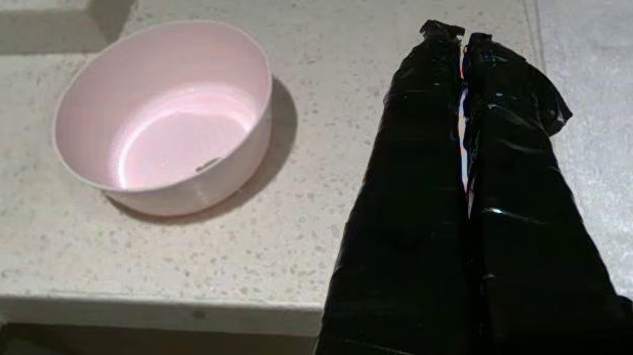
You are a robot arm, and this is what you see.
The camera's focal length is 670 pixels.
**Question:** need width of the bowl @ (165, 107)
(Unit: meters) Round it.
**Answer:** About 0.12 m.

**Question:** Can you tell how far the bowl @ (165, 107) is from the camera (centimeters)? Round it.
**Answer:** I'd estimate 41 cm.

